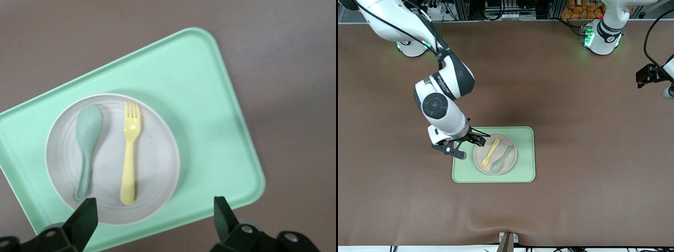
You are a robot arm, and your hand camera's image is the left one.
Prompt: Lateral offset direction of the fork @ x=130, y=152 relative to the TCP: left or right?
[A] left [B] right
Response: A

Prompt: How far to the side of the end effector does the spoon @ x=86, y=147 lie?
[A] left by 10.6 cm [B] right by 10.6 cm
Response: A

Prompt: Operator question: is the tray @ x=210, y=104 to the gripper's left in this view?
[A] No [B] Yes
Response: A

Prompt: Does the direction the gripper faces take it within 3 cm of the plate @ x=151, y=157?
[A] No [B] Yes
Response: B

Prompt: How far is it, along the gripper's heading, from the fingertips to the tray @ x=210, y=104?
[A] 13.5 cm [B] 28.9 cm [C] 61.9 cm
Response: A

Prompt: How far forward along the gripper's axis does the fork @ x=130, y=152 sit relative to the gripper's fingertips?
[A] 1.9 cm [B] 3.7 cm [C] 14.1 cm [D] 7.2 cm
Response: C

